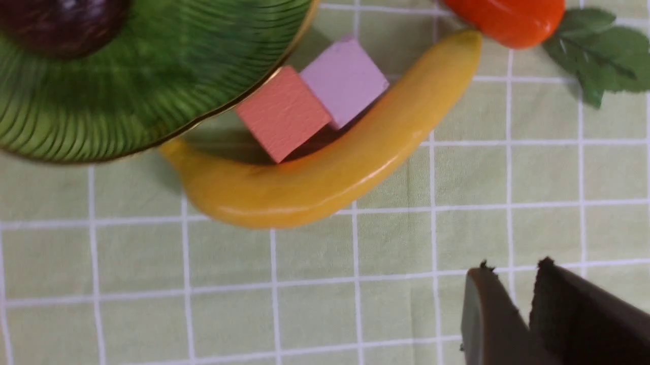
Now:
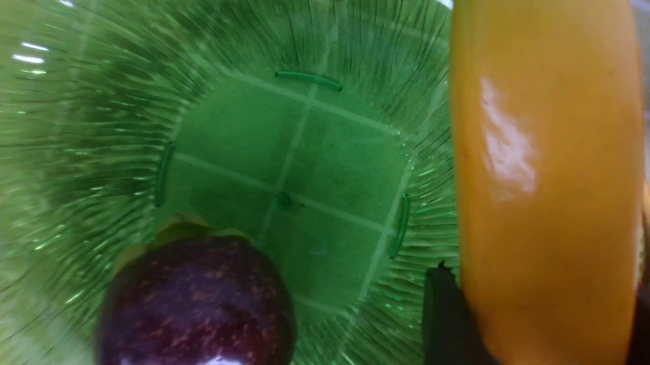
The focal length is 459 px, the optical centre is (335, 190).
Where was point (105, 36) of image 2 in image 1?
out of view
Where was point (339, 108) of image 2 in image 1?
out of view
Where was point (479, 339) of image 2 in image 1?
on the gripper
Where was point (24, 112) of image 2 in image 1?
out of view
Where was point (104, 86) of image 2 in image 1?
out of view
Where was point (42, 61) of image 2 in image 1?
out of view
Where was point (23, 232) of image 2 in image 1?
out of view
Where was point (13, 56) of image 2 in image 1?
out of view
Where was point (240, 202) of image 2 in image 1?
out of view
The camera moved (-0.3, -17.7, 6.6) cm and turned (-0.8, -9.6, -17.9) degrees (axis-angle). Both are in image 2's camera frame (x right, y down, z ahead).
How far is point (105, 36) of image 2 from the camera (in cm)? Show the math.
Match in image 1: out of view, so can't triangulate
Depth by eye ≈ 18.5 cm
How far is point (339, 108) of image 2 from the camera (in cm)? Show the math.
Match in image 1: out of view, so can't triangulate
Depth by eye ≈ 19.3 cm
